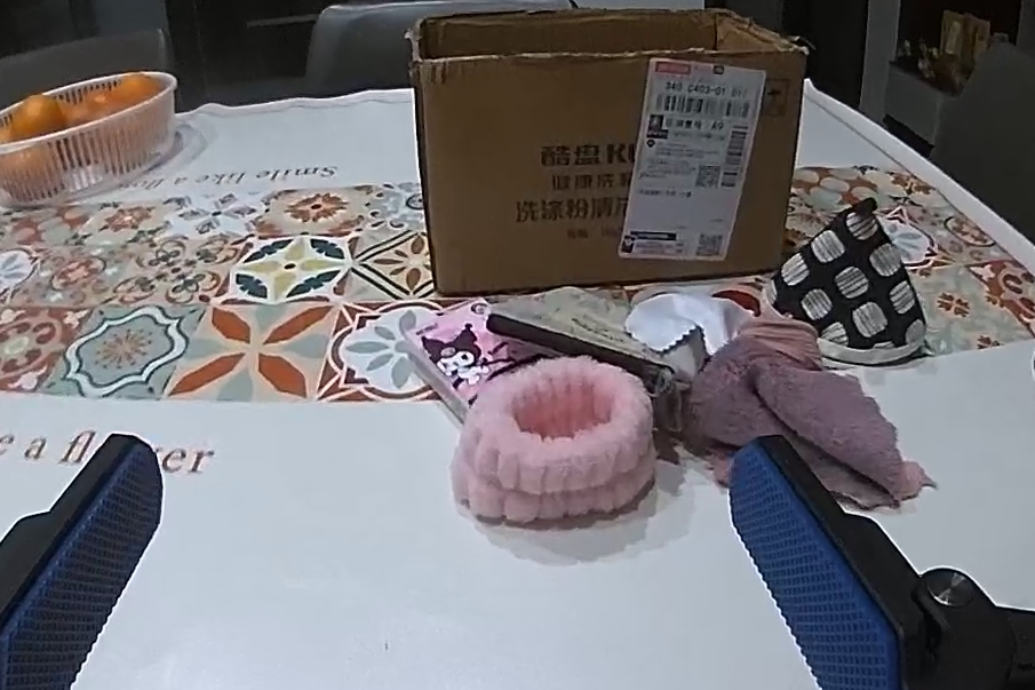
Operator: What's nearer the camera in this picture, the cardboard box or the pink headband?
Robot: pink headband
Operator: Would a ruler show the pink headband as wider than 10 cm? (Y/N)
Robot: N
